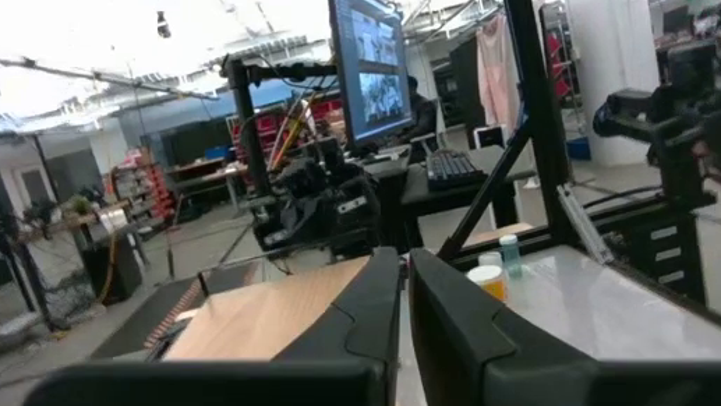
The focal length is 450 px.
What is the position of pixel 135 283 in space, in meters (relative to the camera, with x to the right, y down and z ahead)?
(-1.678, 0.604, 3.384)

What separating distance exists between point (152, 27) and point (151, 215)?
177.5 centimetres

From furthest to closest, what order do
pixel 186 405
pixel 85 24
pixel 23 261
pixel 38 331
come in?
1. pixel 85 24
2. pixel 23 261
3. pixel 38 331
4. pixel 186 405

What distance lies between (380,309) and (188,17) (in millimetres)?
4761

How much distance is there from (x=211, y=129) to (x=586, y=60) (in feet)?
11.19

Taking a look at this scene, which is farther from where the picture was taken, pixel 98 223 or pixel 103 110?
pixel 103 110

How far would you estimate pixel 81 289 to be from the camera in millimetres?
3510

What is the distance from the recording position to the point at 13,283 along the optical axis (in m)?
3.53

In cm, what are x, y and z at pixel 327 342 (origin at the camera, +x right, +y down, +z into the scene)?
(-0.5, 1.9, 6.3)

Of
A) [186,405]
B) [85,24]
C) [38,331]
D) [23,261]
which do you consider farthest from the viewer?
[85,24]

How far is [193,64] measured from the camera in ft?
14.18

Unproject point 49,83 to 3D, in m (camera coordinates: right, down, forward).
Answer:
(-2.902, -1.118, 4.149)

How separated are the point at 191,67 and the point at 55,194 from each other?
5.455 feet

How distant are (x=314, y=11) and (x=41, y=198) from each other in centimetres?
293.1

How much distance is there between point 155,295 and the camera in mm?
2972

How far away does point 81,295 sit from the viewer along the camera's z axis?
3.37 m

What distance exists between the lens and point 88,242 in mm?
3615

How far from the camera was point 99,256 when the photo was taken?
3597 mm

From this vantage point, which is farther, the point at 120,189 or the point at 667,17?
the point at 120,189

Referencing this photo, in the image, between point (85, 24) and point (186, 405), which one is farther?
point (85, 24)

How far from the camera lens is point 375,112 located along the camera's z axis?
1.03 meters

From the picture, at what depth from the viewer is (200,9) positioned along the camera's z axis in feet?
13.67

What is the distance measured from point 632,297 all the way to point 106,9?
483.4 centimetres
